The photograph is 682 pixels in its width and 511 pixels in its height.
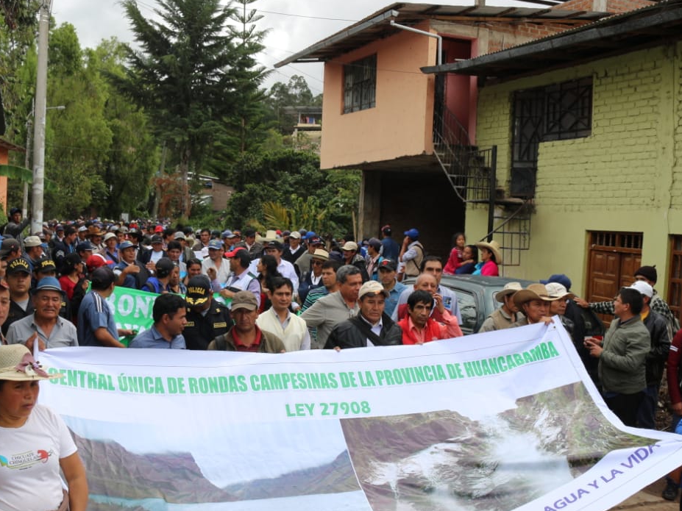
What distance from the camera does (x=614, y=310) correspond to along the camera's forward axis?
6.85m

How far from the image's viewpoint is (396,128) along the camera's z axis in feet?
59.1

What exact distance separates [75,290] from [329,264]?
8.92ft

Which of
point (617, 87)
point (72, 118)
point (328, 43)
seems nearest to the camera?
point (617, 87)

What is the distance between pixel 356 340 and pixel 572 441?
163 cm

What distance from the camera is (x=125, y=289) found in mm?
8347

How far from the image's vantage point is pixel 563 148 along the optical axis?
14.3 meters

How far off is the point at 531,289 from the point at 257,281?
372 centimetres

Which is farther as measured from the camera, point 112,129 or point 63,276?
point 112,129

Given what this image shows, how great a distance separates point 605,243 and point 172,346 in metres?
10.0

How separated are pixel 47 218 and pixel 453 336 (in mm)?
47501

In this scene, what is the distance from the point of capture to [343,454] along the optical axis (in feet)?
14.0

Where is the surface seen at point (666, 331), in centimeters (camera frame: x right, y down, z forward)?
(298, 71, 693)

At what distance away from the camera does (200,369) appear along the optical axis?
4.42 m

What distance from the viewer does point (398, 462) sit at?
14.2ft

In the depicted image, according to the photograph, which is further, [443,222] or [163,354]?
[443,222]

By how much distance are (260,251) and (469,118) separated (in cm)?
714

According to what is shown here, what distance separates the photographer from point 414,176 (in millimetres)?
21978

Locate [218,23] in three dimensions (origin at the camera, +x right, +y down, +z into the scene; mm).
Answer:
(-6973, -13246, 42345)

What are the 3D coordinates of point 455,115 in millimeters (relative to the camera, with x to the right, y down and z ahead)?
(2629, -3224, 17251)

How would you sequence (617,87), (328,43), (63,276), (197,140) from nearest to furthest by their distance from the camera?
(63,276), (617,87), (328,43), (197,140)

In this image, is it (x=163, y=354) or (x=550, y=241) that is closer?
(x=163, y=354)

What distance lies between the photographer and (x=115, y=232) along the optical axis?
15.5 m
